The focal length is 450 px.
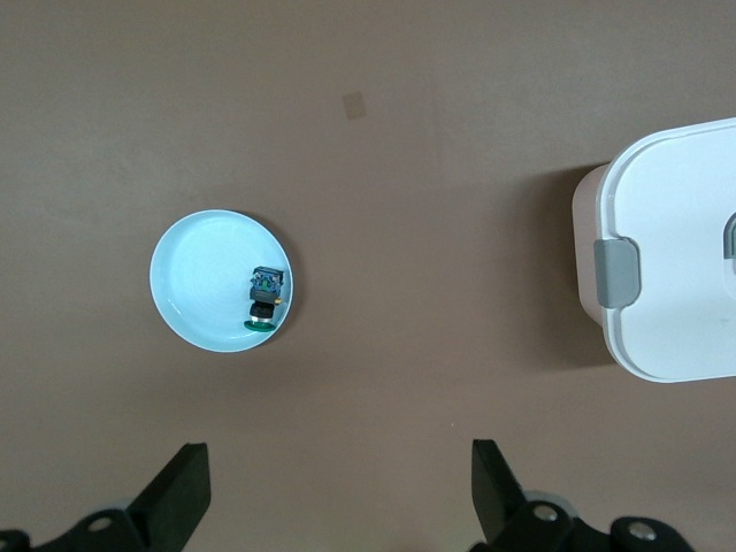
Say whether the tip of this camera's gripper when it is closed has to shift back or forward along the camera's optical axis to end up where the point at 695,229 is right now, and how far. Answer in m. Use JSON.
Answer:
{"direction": "forward", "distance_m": 0.229}

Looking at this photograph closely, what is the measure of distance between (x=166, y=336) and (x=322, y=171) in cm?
30.6

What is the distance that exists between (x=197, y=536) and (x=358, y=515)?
0.24m

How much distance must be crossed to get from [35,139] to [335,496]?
2.026ft

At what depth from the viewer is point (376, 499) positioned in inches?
24.85

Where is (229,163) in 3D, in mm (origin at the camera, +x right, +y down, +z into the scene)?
(-177, -146, 553)

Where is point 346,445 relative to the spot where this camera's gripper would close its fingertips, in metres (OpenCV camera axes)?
(-0.024, 0.166, 0.453)

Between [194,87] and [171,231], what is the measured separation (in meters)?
0.18

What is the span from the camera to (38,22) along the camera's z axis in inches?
20.97

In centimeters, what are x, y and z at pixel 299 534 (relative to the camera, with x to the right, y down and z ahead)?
(-10.5, 37.1, 64.8)

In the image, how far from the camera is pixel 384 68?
52.4cm

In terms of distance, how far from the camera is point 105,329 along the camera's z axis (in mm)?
602

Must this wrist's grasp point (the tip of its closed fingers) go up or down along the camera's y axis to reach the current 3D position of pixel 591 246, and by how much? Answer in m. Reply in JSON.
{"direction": "up", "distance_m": 0.096}

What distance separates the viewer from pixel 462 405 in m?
0.60

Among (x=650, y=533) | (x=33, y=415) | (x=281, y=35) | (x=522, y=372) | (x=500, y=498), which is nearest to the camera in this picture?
(x=650, y=533)

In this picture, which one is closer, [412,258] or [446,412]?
[412,258]

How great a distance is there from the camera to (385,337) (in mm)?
586

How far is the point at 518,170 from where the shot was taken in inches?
21.19

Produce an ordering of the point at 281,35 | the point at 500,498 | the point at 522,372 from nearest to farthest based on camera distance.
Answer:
the point at 500,498, the point at 281,35, the point at 522,372

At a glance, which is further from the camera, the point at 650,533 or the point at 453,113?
the point at 453,113

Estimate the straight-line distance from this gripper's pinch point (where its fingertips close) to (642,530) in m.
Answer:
0.10

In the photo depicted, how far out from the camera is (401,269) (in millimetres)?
568

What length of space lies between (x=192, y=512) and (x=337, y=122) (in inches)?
18.89

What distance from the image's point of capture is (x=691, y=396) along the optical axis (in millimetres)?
581

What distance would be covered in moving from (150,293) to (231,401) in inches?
7.18

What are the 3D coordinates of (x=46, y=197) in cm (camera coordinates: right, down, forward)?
(-42.1, -10.8, 57.2)

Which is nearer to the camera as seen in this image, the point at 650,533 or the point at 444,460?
the point at 650,533
